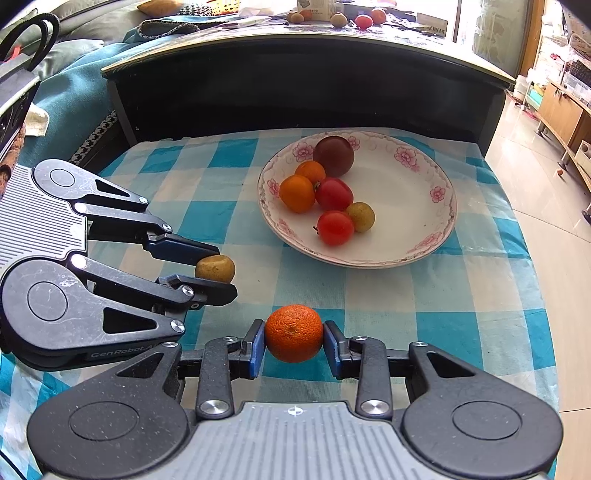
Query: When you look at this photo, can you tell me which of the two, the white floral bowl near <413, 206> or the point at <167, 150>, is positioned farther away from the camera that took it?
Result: The point at <167, 150>
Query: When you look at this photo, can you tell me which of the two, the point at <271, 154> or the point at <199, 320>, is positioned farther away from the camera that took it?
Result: The point at <271, 154>
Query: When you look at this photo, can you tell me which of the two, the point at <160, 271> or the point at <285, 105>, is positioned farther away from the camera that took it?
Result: The point at <285, 105>
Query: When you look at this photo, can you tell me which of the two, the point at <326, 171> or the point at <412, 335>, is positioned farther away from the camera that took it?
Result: The point at <326, 171>
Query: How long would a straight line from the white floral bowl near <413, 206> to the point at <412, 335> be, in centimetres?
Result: Approximately 12.3 cm
